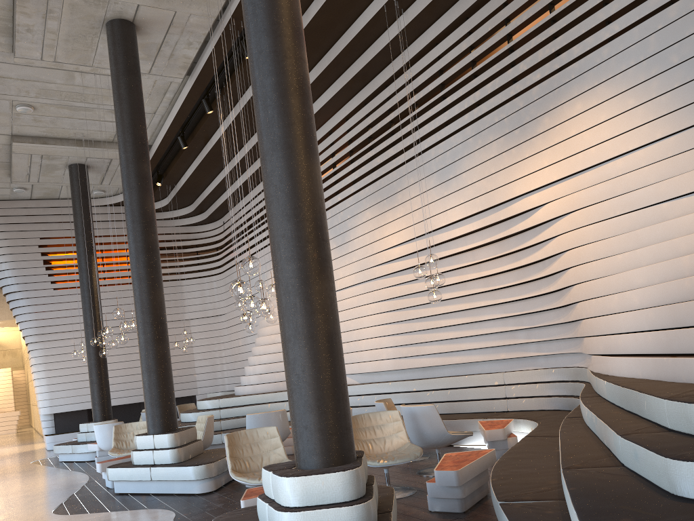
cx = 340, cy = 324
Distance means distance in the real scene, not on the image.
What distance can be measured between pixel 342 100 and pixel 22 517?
24.0ft

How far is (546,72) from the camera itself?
6.12 meters

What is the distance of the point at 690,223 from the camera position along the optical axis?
4852 millimetres

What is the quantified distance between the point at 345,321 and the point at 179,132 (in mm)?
5098

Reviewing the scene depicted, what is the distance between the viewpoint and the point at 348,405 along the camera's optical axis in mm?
3656

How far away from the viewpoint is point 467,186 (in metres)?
7.25

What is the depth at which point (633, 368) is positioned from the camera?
462cm

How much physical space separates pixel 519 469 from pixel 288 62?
127 inches

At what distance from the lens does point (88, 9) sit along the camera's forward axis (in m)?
7.40

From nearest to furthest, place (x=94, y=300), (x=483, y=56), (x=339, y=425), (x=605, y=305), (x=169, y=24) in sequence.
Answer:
(x=339, y=425)
(x=605, y=305)
(x=483, y=56)
(x=169, y=24)
(x=94, y=300)

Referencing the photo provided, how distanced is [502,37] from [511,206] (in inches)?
74.4

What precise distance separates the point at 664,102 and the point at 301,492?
447cm

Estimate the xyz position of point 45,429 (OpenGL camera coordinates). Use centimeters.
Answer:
(-751, -265, -1525)

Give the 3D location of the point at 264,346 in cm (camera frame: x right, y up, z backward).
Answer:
(-144, -42, -1142)

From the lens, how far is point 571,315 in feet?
21.1

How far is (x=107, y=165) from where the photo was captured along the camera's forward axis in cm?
1263

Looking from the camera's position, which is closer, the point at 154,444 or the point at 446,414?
the point at 154,444

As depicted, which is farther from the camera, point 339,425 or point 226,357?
point 226,357

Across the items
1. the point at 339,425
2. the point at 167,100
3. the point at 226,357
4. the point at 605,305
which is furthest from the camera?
the point at 226,357

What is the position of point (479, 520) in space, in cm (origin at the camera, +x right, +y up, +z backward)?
(106, -148, -453)

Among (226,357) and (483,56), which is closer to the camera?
(483,56)

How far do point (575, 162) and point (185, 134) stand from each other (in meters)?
8.18

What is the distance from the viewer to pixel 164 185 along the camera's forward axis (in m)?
14.2
